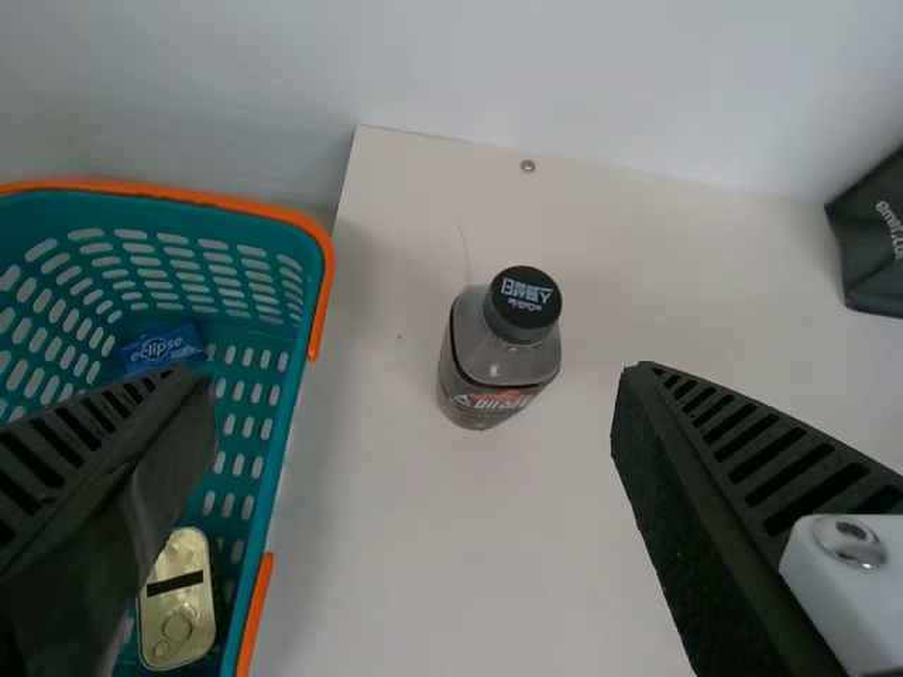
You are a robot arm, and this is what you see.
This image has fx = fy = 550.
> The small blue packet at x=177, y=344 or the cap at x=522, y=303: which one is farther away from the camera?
The small blue packet.
